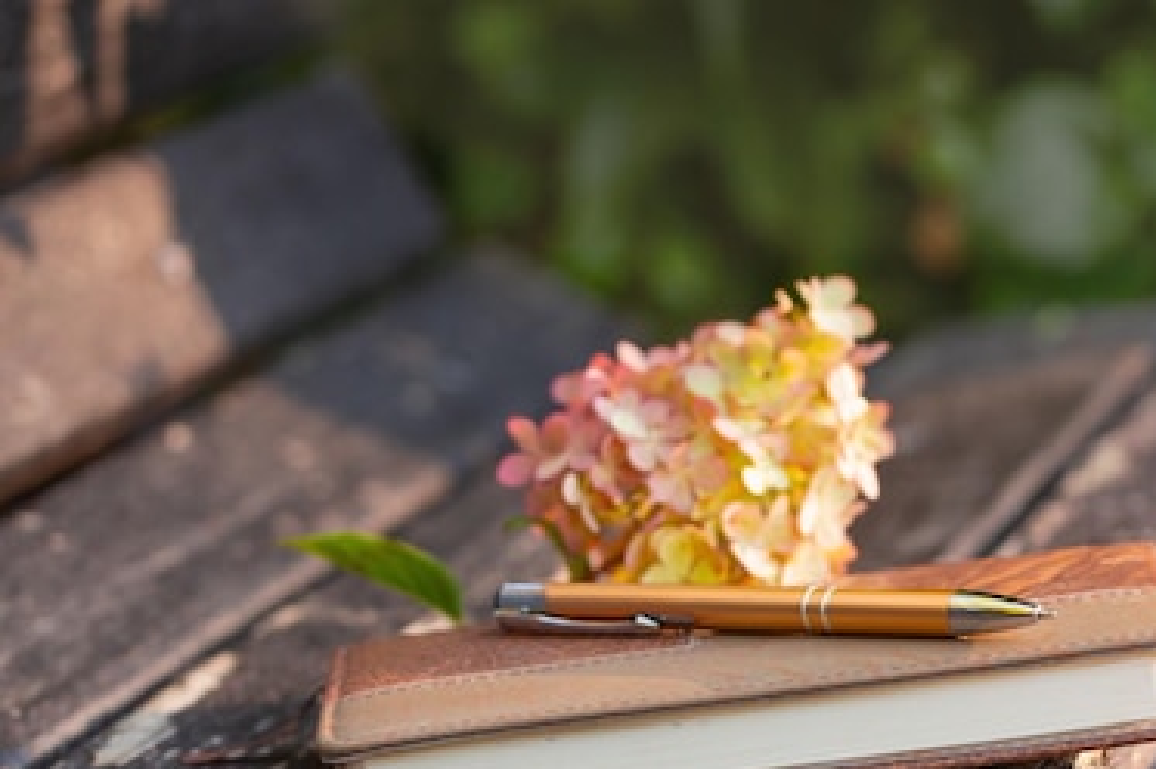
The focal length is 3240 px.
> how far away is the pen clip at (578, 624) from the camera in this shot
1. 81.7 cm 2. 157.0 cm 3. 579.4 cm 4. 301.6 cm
1.
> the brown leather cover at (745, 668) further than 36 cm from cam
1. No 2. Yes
2.
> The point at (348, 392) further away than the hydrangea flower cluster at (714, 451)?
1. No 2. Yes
2.
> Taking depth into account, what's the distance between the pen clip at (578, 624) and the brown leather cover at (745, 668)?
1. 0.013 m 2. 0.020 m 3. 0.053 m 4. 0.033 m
3.
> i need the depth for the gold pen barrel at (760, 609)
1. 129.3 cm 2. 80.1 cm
2.
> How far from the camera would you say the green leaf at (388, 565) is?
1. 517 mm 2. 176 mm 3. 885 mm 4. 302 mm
3.
